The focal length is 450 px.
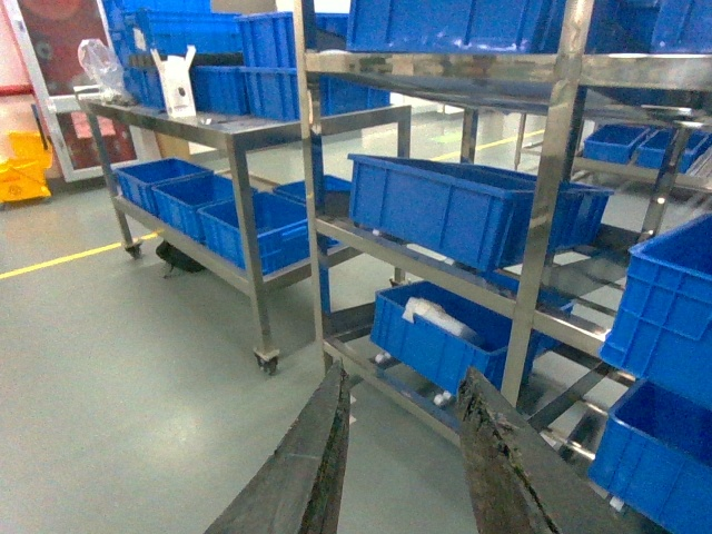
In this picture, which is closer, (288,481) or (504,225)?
(288,481)

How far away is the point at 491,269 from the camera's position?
3.087 feet

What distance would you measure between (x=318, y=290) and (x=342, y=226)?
9.84 inches

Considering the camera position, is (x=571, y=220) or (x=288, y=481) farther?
(x=571, y=220)

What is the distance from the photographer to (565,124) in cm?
66.9

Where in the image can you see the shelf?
[551, 213]

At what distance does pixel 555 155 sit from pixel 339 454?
0.718 metres

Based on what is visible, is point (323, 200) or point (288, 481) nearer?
point (288, 481)

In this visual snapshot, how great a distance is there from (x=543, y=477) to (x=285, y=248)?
1560mm

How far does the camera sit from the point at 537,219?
74.7 centimetres

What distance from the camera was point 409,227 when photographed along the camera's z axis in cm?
106.0

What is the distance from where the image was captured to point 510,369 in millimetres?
893

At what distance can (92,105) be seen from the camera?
7.084ft

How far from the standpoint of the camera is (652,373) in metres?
0.585

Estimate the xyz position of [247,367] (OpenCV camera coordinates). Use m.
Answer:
(-0.441, 0.350, 1.727)

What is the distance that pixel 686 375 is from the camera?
0.556m

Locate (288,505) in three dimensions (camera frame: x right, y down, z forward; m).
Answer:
(-0.010, 0.032, 0.063)

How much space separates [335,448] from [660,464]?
40.87 inches
